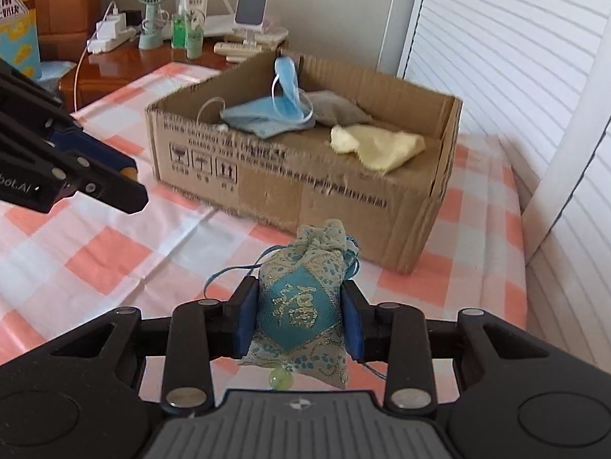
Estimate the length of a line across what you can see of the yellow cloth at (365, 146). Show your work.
True span ≈ 9.1 cm
Endpoints: (330, 140), (413, 156)
Apparent span = √((413 − 330)² + (156 − 140)²) = 85 px
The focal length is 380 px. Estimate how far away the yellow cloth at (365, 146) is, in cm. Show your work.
Distance = focal length × true span ÷ apparent span = 380 × 9.1 ÷ 85 = 40.7 cm
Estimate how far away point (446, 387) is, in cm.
21.0
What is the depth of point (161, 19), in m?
0.822
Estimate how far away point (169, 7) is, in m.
0.900
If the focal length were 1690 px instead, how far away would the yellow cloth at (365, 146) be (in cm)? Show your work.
Distance = focal length × true span ÷ apparent span = 1690 × 9.1 ÷ 85 = 180.9 cm
